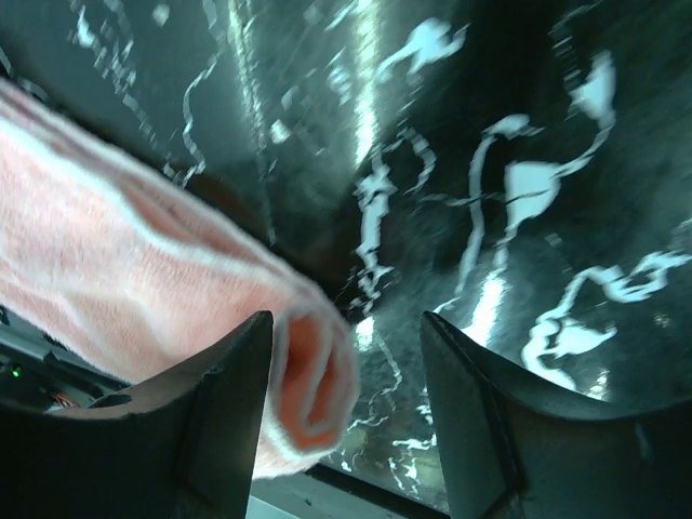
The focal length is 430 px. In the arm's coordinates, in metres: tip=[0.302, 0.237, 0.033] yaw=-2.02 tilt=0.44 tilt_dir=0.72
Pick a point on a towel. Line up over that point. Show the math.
Towel: at (119, 264)
Going straight down, the gripper lands at: (370, 276)
Error right in the image ≈ -0.100 m
Error up in the image ≈ -0.003 m
Image right, in the arm's axes = (cos(yaw), sin(yaw)) = (cos(-2.02), sin(-2.02)) = (-0.434, -0.901)
Image up, in the arm's axes = (-sin(yaw), cos(yaw)) = (0.901, -0.434)
Move = error right × image right + error up × image up = -0.100 × (-0.434, -0.901) + (-0.003) × (0.901, -0.434) = (0.041, 0.091) m
Goal = tip + move = (0.302, 0.237) + (0.041, 0.091) = (0.343, 0.328) m
Distance to move = √(0.041² + 0.091²) = 0.100 m
Lined up to begin with (within 0.02 m)? 0.100 ≥ 0.02, so no
